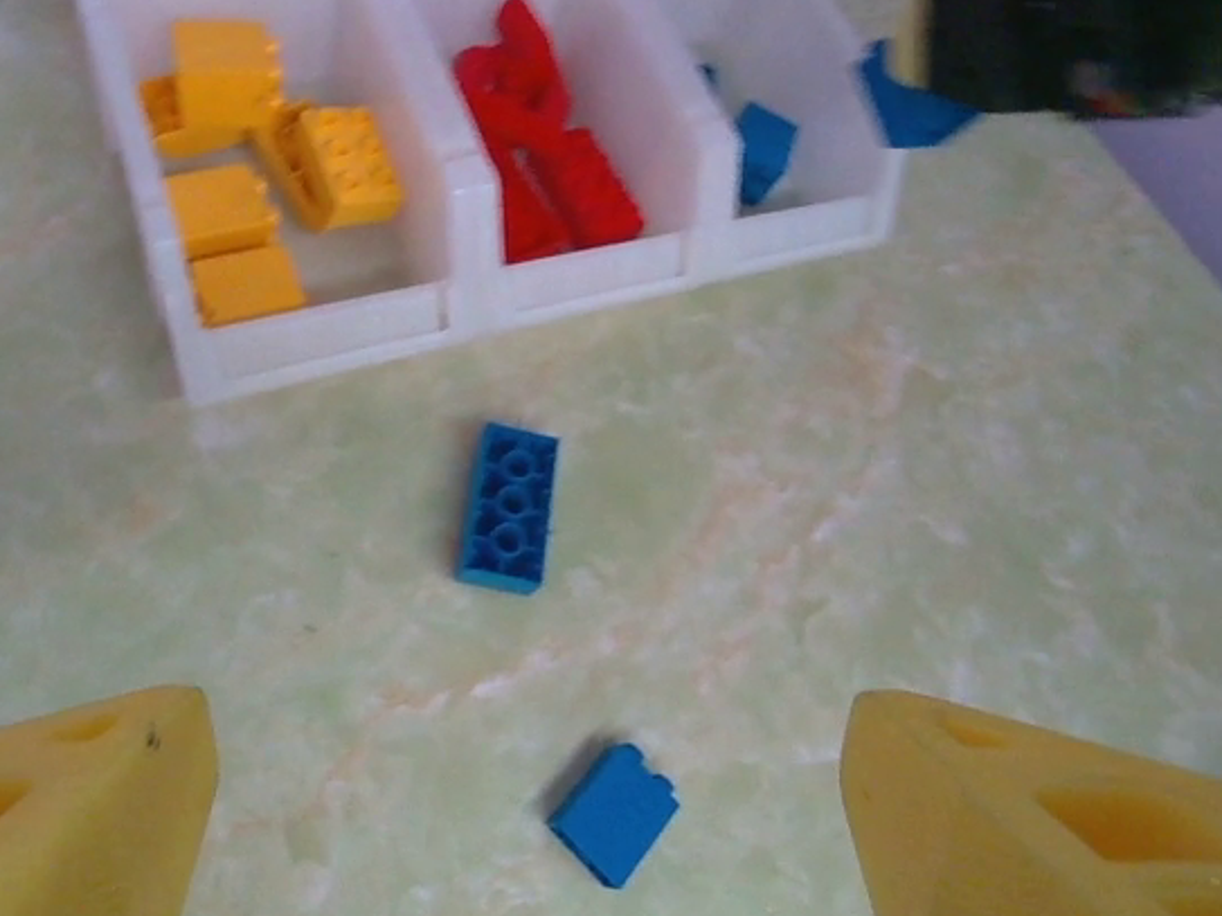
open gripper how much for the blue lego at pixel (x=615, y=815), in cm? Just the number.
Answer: 4
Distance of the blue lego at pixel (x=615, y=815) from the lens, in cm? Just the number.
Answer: 32
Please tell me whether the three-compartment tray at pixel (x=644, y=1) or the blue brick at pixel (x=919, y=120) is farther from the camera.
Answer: three-compartment tray
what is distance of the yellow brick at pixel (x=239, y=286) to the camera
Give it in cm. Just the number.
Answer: 35
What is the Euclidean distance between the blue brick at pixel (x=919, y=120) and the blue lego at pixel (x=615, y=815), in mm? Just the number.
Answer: 276
